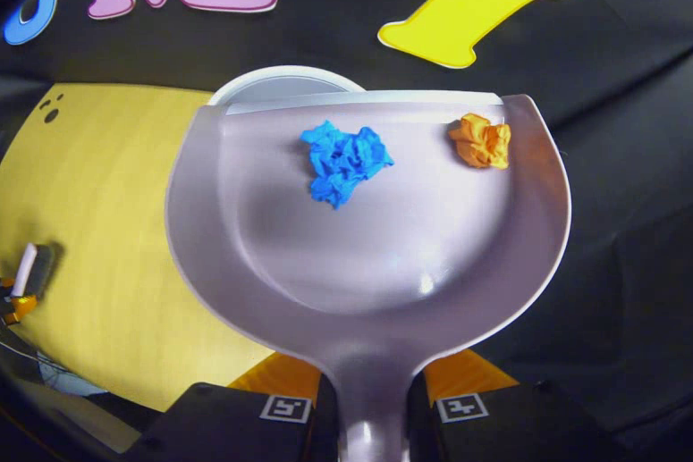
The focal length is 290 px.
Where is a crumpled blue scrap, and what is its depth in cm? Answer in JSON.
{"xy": [342, 161], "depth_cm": 15.9}
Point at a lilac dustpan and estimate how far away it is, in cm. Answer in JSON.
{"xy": [368, 248], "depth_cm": 15.7}
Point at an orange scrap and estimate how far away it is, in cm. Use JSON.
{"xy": [480, 141], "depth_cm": 15.6}
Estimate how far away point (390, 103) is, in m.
0.166
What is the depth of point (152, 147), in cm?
44.5
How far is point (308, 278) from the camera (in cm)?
14.9
